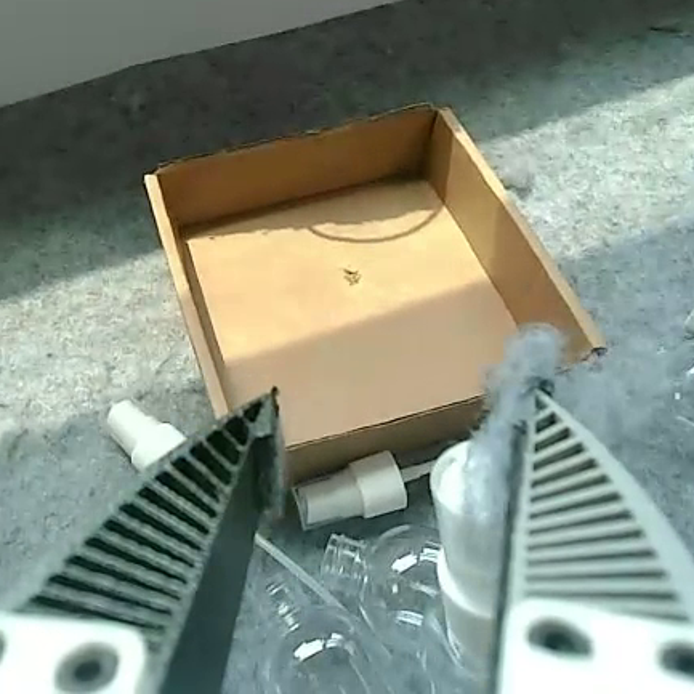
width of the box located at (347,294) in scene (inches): 5.9
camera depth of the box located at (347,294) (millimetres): 339
